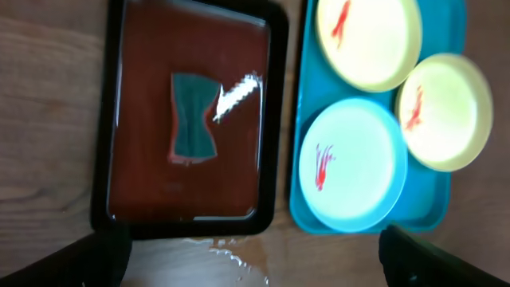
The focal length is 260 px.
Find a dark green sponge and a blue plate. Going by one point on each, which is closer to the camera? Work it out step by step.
Dark green sponge: pixel (193, 115), depth ≈ 28.8 cm
Blue plate: pixel (351, 165), depth ≈ 37.7 cm
Comparison: 28.8 < 37.7
Answer: dark green sponge
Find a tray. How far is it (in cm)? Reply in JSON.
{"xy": [299, 203], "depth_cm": 34.9}
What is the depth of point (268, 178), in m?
0.328
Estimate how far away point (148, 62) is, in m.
0.281
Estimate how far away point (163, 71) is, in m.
0.287
